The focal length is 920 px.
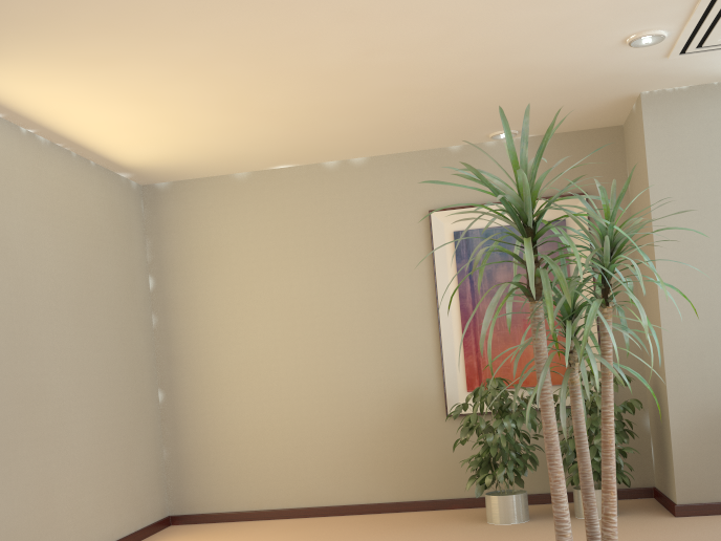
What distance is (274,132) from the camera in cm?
698

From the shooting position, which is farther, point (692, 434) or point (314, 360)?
point (314, 360)

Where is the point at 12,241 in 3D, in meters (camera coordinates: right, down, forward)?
(-2.24, -0.18, 5.92)

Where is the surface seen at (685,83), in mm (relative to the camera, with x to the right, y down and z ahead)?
(2276, -1297, 6706)

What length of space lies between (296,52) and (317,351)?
323 cm

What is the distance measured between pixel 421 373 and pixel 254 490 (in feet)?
5.86

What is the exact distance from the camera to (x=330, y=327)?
7.95 m

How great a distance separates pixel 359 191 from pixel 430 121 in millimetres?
1171

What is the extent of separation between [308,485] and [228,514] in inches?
29.8

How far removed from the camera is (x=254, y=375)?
800 cm

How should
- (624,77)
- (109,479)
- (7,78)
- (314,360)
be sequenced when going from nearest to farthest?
1. (7,78)
2. (624,77)
3. (109,479)
4. (314,360)

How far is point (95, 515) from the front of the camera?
658 cm

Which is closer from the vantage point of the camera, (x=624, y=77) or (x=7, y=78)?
(x=7, y=78)

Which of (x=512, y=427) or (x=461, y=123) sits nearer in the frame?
(x=512, y=427)

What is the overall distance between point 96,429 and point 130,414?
660mm

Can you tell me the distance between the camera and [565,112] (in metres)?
7.19

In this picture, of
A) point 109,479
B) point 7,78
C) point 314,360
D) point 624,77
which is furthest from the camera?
point 314,360

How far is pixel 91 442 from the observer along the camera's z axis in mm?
6671

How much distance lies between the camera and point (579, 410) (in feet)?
10.3

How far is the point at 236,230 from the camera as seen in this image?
8147mm

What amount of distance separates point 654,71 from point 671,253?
1262 mm

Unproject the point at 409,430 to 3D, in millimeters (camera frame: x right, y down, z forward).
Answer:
(413, 1355, 7763)

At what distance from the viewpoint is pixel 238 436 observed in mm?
7978
